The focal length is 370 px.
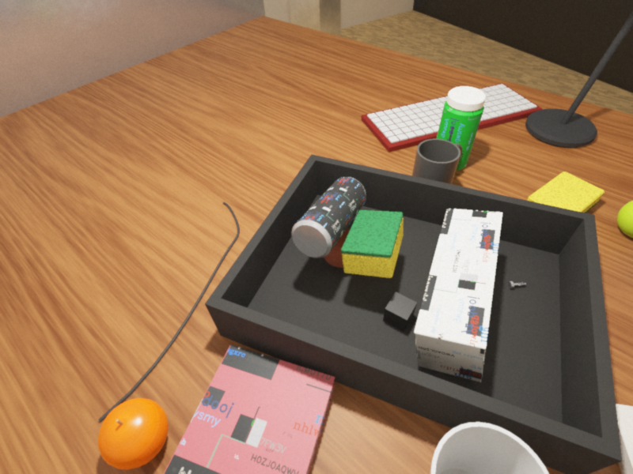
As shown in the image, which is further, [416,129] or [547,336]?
[416,129]

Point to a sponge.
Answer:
[373, 243]

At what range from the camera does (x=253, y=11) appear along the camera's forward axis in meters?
1.251

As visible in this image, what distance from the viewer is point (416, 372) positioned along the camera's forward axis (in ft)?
1.139

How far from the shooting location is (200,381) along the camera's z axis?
42.6 centimetres

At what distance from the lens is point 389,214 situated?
0.473m

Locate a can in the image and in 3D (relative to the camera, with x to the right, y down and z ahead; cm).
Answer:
(328, 217), at (1.5, -2.3, 43.4)

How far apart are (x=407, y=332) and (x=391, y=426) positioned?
11.1cm

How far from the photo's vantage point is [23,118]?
2.833 feet

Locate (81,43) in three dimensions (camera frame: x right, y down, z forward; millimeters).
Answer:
(-591, -488, 921)

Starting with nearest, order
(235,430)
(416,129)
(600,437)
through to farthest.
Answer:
(600,437)
(235,430)
(416,129)

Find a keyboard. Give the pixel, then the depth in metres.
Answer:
(427,115), 0.767 metres

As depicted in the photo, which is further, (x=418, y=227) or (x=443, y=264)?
(x=418, y=227)

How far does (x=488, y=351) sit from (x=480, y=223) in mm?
155

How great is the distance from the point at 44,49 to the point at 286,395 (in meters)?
0.996

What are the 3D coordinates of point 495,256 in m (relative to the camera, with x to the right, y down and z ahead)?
(0.205, 0.022, 0.421)

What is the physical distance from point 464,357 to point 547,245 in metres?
0.256

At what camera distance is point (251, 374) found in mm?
402

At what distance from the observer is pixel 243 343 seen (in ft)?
1.476

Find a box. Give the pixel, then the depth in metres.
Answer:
(459, 295), 0.396 metres

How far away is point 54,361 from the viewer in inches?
17.70
